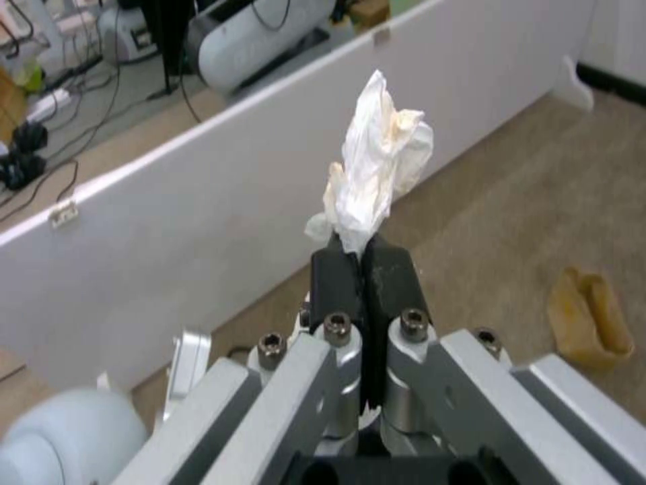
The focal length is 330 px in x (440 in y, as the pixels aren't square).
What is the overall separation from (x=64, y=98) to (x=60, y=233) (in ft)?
6.289

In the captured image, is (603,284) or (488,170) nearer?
(603,284)

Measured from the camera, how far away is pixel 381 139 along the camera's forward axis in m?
0.127

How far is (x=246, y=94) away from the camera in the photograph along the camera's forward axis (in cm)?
109.6

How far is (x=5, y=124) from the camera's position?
5.675 feet

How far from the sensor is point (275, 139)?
2.362 feet

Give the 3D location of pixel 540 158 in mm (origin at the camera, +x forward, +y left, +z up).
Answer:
(1024, -681, 198)

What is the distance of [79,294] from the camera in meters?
0.649

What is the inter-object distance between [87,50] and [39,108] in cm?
59.8

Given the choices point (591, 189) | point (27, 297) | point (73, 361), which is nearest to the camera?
point (27, 297)

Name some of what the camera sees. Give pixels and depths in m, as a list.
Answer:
- crumpled white tissue (376,168): 0.127 m

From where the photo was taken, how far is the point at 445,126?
972 millimetres

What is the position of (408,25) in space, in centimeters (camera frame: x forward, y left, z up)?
(76.5, -19.9, 38.1)

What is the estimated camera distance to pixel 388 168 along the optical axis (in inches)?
5.04

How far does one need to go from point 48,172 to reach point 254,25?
1.225 metres

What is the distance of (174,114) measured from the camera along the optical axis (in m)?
1.635

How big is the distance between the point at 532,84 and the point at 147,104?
1781 millimetres

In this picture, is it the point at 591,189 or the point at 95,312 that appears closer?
the point at 95,312
